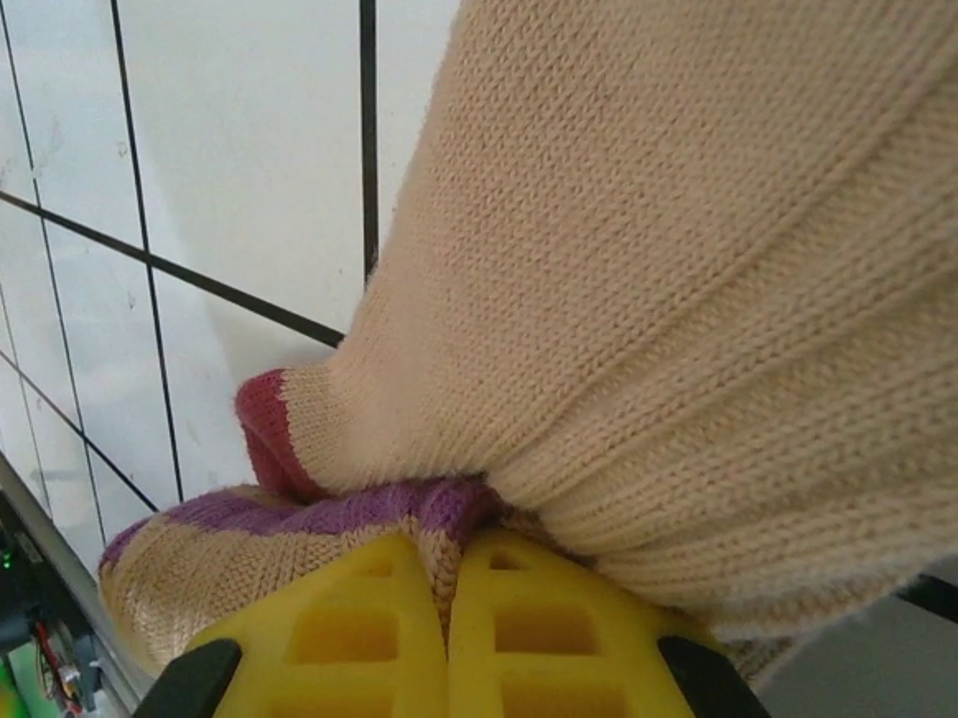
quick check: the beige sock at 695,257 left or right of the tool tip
right
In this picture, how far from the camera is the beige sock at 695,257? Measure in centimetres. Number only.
6.1
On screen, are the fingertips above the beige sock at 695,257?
no
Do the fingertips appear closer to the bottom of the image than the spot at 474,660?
no
